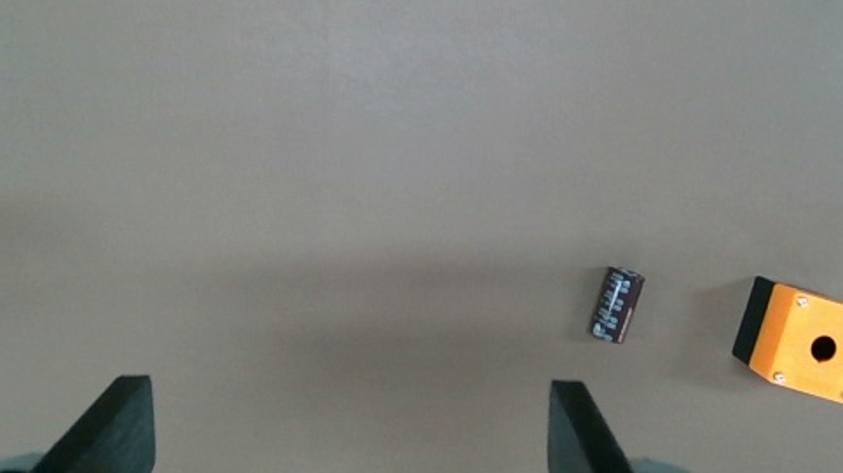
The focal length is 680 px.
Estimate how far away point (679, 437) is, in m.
0.609
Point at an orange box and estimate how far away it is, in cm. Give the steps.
Position in the image: (807, 341)
Edge pixels: (789, 386), (819, 295)
Size in pixels = √((819 − 789)² + (386 − 295)²) = 96 px
Actual size ≈ 7.9 cm
Depth = focal length × actual size / size in pixels = 680 × 7.9 / 96 = 56.0 cm
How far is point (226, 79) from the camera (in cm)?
59.9
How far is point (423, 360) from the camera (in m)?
0.609
